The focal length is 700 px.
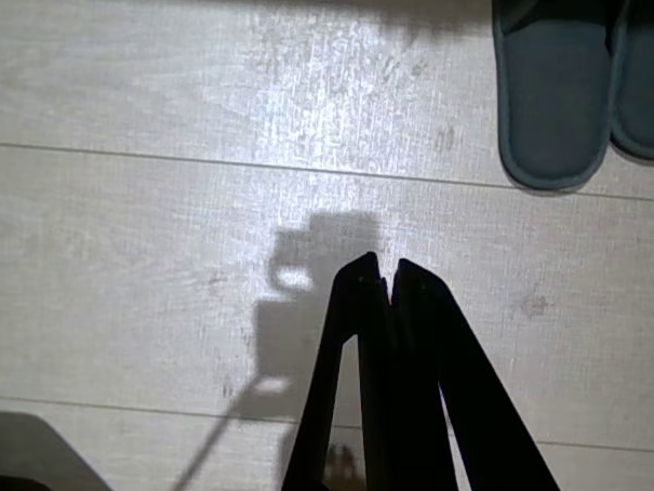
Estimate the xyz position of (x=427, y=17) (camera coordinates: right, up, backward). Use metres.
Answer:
(0.077, 0.171, -0.543)

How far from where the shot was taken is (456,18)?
1.782 ft

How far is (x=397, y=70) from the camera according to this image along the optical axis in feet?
1.781

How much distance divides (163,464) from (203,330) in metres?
0.111

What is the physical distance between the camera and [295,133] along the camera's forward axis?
1.782 feet

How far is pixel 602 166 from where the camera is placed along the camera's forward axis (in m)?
0.541

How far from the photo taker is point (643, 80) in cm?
52.5

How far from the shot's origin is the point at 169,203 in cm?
54.2

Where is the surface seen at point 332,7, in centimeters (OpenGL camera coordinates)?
(0.5, 17.9, -54.4)

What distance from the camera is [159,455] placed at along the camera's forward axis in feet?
1.766

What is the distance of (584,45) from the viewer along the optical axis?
52.3cm

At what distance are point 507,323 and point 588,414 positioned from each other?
0.097 m

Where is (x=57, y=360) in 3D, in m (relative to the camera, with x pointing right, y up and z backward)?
(-0.209, -0.090, -0.540)

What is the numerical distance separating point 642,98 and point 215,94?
1.051ft

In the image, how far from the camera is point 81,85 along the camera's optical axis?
0.544 metres

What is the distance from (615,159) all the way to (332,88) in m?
0.225

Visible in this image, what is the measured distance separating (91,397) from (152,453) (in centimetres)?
6.5

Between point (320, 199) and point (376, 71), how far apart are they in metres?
0.106
